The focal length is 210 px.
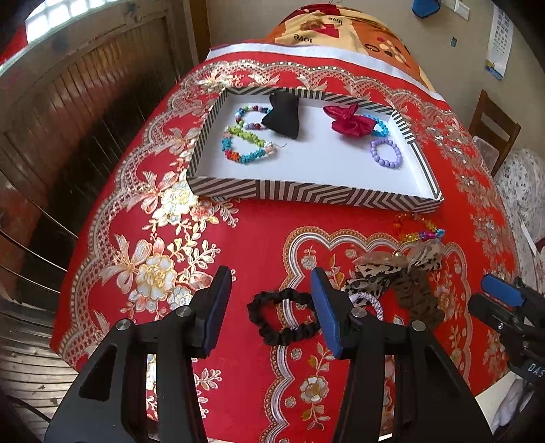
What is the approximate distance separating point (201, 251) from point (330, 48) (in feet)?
1.84

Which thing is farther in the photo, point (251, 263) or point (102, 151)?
point (102, 151)

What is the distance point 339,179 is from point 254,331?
0.21 metres

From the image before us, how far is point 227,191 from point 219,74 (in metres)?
0.36

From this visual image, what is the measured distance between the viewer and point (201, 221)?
0.757 ft

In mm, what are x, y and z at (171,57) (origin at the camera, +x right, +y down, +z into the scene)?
(-328, -554, 482)

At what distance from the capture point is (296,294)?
7.06 inches

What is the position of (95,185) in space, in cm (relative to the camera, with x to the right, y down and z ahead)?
(-38.5, -8.5, 34.2)

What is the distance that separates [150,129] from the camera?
1.042 ft

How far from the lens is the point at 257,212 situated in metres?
0.24

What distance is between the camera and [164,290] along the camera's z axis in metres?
0.19

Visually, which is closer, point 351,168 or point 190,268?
point 190,268

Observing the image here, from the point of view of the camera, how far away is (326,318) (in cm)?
8.4

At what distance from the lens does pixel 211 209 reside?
0.779ft

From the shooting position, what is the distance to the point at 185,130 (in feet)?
1.02

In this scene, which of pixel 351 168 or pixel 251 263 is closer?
pixel 251 263

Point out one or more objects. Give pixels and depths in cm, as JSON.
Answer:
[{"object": "black scrunchie", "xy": [284, 322], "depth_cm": 18.3}]

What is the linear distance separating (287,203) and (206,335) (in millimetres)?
192
